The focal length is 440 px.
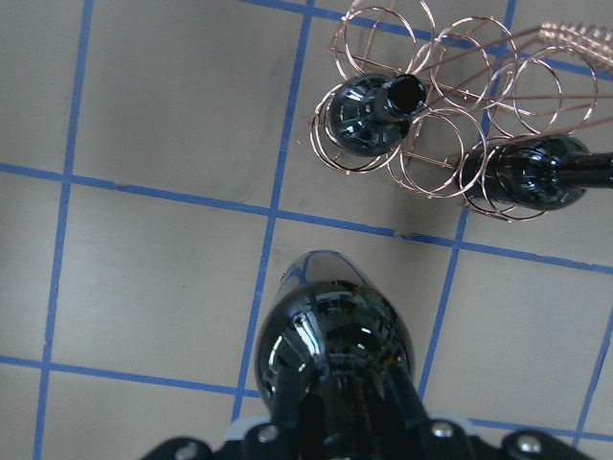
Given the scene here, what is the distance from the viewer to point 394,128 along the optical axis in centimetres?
36.0

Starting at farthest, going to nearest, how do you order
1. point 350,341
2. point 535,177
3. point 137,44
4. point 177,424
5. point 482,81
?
1. point 177,424
2. point 482,81
3. point 137,44
4. point 535,177
5. point 350,341

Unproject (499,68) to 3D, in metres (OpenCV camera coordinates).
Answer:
(0.226, -0.192, 0.534)

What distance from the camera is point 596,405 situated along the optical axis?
62.0 cm

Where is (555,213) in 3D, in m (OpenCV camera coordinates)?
(0.313, -0.018, 0.570)

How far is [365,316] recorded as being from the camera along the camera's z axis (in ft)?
0.626

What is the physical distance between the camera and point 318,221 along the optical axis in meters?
0.550

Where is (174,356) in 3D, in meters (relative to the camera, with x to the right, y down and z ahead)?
(-0.175, 0.164, 0.565)

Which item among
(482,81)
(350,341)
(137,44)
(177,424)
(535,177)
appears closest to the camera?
(350,341)

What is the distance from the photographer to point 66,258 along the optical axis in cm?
53.5

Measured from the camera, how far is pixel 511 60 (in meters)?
0.530

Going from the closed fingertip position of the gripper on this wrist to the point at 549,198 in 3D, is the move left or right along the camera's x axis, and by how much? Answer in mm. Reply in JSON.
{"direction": "right", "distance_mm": 198}

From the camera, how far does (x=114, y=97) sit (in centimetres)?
51.0

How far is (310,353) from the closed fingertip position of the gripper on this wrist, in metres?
0.024

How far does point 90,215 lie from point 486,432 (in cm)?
59.5

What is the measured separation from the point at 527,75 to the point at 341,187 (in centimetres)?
26.4

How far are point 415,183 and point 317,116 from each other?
0.146 meters

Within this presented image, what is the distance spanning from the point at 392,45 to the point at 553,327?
0.425m

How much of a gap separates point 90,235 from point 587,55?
52.0 centimetres

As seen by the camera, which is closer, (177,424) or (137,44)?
(137,44)

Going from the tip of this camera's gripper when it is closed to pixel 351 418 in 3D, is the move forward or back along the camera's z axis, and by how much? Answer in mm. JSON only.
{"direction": "back", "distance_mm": 33}

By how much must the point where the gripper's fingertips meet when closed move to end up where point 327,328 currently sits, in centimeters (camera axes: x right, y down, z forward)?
(-0.5, -1.8, 2.6)

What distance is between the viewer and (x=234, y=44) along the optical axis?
20.09 inches

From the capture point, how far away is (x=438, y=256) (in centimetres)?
56.8

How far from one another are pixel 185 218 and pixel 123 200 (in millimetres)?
76

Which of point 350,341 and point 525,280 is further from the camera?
point 525,280
